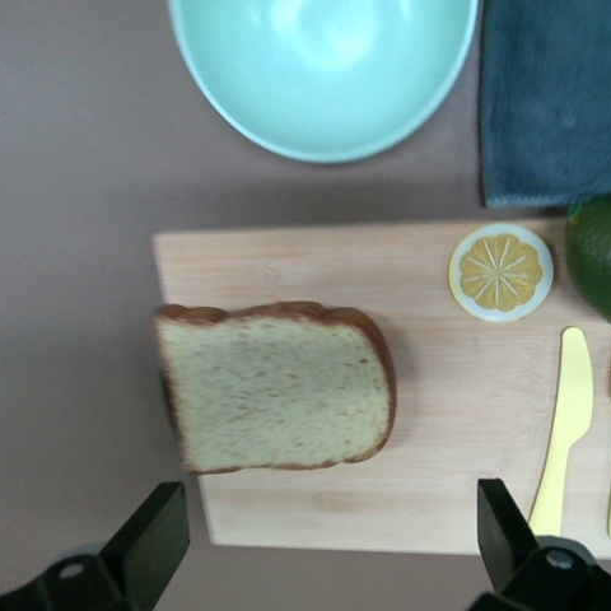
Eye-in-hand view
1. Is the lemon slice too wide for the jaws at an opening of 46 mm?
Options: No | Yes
Yes
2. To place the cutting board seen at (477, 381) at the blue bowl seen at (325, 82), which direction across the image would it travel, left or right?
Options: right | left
left
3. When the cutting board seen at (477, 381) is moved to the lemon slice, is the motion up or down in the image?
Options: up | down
up
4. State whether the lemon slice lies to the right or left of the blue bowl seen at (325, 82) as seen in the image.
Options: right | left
right
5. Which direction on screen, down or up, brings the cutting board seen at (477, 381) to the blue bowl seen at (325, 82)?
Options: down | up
up
